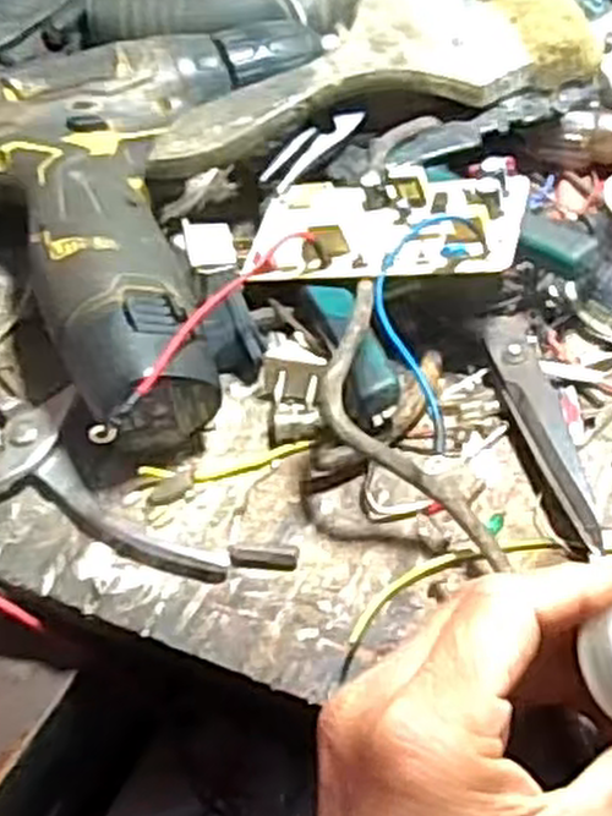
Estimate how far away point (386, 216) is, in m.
0.376
